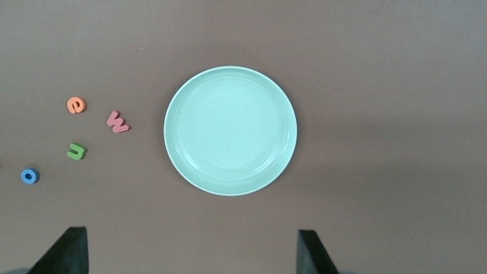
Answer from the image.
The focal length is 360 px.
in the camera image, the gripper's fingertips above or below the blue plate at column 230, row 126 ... below
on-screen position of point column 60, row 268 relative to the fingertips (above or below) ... below
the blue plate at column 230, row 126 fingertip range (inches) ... 15.3
